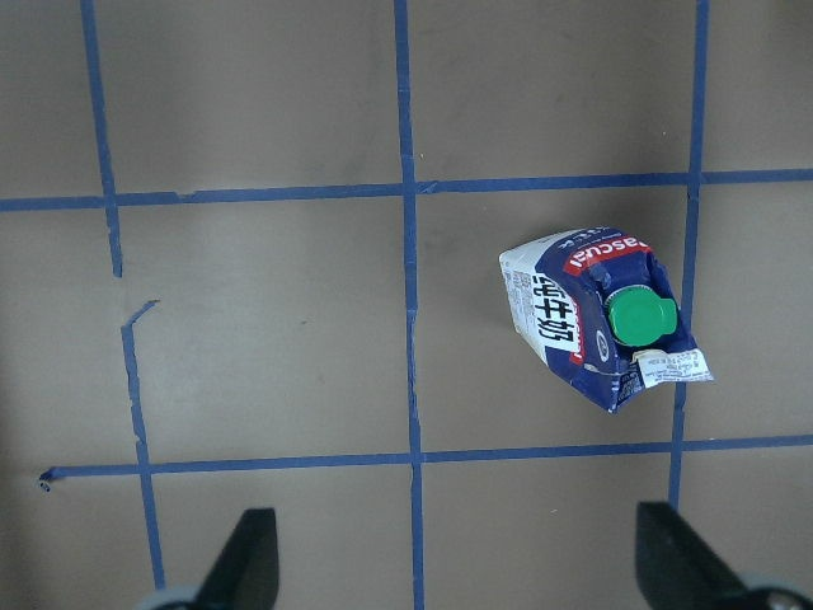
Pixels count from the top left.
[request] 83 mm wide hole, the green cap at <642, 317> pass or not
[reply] Yes.
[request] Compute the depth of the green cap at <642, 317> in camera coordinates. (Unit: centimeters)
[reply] ~31 cm.
